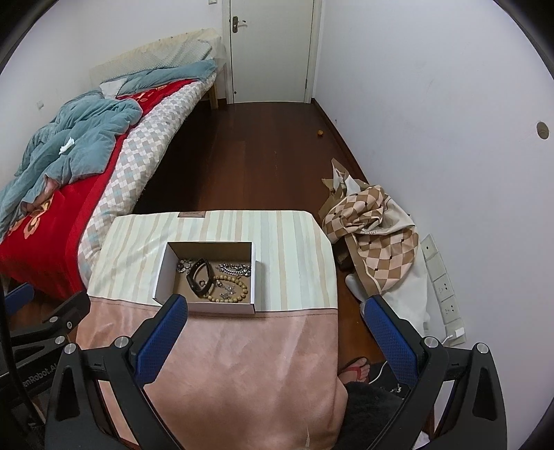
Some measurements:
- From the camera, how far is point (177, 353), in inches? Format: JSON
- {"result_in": 12.6}
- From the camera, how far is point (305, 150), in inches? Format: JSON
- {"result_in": 57.7}
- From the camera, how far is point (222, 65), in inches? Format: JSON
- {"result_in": 58.3}
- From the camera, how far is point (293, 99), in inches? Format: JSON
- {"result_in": 79.5}
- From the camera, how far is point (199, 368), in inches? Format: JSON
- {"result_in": 12.2}
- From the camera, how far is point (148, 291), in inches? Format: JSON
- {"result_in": 15.2}
